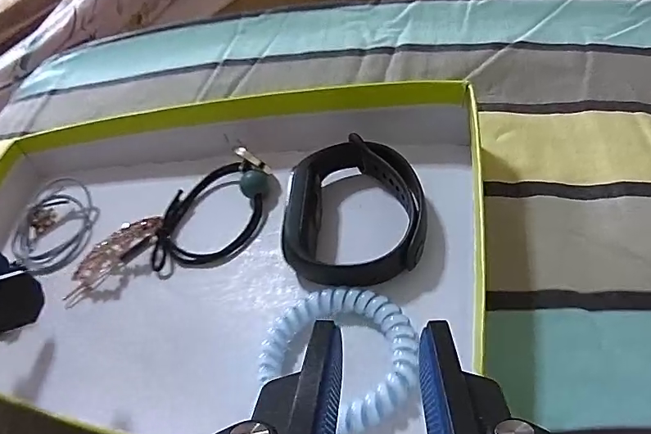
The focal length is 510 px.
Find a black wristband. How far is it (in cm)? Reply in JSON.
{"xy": [382, 162], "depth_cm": 20.1}
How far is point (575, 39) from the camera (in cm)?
25.7
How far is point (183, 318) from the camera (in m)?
0.188
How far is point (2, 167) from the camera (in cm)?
24.9
